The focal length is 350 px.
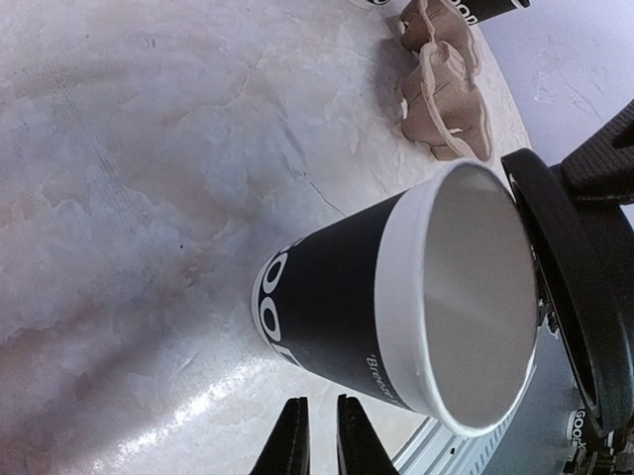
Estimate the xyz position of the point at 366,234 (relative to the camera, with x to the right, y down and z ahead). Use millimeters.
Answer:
(14, -1, 99)

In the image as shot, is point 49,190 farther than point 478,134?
No

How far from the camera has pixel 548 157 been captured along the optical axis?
22.03 inches

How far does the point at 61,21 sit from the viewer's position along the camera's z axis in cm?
12.0

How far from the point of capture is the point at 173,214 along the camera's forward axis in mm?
151

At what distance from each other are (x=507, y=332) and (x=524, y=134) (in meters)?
0.507

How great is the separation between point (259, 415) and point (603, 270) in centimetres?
16.0

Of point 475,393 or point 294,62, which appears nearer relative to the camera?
point 475,393

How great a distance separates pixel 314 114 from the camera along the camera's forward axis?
212 millimetres

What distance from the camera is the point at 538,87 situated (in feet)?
1.695

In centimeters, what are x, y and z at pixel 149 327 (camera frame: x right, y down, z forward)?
(-7.3, 3.8, 13.6)

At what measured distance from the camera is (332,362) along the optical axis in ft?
0.364

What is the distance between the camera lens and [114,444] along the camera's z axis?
11.5 centimetres

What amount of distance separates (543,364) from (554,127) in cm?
42.3

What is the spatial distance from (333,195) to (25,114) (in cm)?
17.4

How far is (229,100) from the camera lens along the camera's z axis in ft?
0.578

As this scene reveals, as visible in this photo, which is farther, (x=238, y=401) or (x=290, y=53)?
(x=290, y=53)

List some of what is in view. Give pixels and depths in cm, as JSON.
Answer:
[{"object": "open cup", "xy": [375, 296], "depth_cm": 8.7}]
